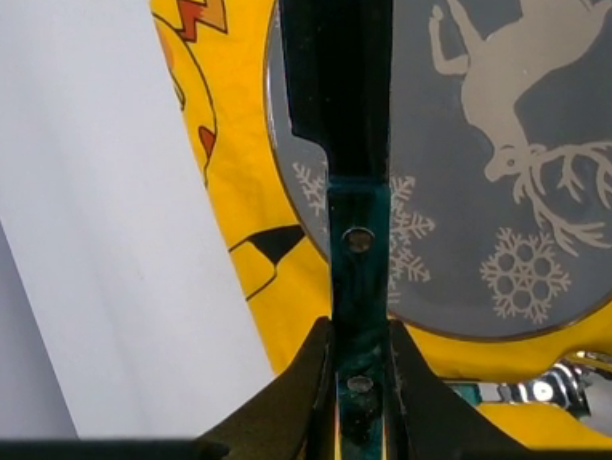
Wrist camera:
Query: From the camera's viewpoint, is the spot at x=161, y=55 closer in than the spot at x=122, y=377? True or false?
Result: True
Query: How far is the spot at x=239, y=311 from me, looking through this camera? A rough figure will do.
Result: Approximately 17 inches.
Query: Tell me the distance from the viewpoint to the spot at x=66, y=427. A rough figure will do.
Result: About 28 inches.
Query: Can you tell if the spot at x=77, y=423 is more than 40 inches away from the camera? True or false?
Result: False
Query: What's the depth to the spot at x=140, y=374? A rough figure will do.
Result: Close to 22 inches.
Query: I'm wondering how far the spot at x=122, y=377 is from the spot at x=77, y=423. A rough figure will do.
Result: 6 inches
